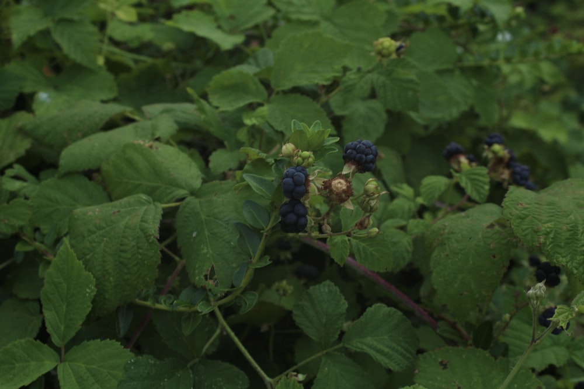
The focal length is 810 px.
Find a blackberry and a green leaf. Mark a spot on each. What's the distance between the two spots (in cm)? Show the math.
Blackberry: pixel (361, 155), depth ≈ 44.0 cm
Green leaf: pixel (114, 240), depth ≈ 47.7 cm
Difference in the image plane ≈ 14.9 cm
Depth difference = 47.7 − 44.0 = 3.7 cm
Distance = √(difference in the image plane² + depth difference²) = √(14.9² + 3.7²) = 15.4 cm
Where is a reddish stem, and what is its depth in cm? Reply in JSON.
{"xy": [379, 282], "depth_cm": 54.0}
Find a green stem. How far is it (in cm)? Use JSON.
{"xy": [306, 361], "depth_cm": 48.5}
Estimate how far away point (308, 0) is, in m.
0.655
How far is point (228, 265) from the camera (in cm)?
46.5
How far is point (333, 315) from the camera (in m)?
0.488
